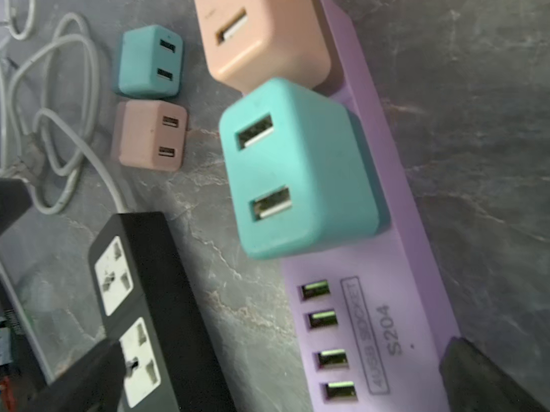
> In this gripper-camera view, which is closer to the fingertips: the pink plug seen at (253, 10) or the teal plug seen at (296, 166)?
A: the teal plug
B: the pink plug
A
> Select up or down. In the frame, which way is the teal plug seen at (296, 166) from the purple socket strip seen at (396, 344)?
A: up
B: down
A
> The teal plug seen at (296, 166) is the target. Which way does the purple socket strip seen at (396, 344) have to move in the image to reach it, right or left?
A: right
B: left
B
